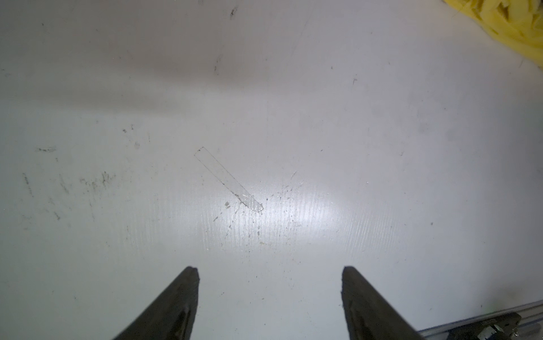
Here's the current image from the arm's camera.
What distance separates the spot at pixel (271, 286) from the camera? [cm] Number only.
24.5
Let me know the depth of the spot at pixel (57, 145). [cm] Number only.
15.3
What's the camera-distance offset of the spot at pixel (447, 222) beyond the spot at pixel (239, 46)? [cm] Number only.
12.4
is the spot at pixel (339, 286) more distant from the lens than the spot at pixel (247, 117)
Yes
Report the depth value at the spot at pixel (420, 126). [cm] Number only.
22.6
